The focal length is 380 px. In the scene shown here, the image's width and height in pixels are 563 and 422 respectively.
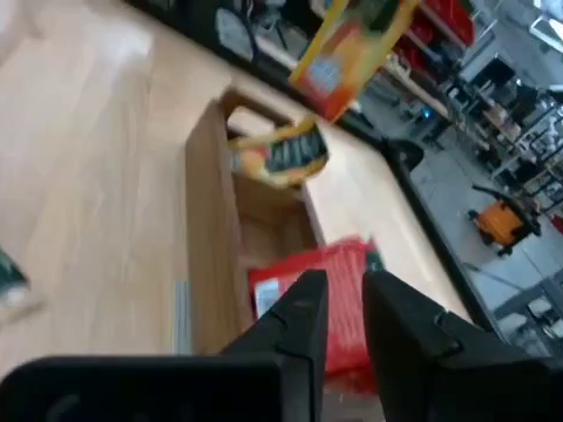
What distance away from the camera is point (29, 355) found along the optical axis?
0.16 metres

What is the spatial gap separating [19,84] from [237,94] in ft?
0.47

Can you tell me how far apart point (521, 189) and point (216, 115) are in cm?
433.4

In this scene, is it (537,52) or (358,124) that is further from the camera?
(537,52)

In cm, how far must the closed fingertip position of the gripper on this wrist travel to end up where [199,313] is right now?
12.5

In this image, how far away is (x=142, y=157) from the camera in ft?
0.93

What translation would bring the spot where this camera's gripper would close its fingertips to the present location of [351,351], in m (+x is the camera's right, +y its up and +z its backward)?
(0.011, -0.040, -0.050)

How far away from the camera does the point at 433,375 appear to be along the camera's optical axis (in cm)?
5.9

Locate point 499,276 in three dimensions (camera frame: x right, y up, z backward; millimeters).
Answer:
(1857, -556, -3096)

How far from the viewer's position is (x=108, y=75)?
0.33 meters

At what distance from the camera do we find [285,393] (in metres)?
0.04

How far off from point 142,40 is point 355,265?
353 mm

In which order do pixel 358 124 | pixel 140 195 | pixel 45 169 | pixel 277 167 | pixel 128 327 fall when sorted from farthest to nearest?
pixel 358 124 → pixel 277 167 → pixel 140 195 → pixel 45 169 → pixel 128 327

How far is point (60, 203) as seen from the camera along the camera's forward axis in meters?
0.22

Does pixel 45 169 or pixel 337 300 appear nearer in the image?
pixel 337 300

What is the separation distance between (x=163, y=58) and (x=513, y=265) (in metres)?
3.87

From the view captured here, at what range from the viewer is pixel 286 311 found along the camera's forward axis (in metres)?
0.07

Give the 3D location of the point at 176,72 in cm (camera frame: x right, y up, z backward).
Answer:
(-10.8, 14.5, -40.4)

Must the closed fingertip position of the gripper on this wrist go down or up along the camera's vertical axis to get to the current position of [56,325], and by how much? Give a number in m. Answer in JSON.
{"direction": "down", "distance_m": 0.032}

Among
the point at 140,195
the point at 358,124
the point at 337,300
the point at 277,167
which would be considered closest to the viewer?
the point at 337,300

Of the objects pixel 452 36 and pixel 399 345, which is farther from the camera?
pixel 452 36

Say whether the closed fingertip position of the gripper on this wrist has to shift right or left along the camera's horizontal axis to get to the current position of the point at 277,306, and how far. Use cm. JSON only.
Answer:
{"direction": "left", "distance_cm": 1.9}

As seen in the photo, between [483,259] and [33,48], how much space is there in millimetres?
3513

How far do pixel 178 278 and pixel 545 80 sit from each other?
482.3 cm

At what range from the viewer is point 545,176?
12.126 feet

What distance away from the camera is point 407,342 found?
69mm

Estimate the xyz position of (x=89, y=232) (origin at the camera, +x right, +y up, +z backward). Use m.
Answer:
(-0.106, -0.012, -0.218)
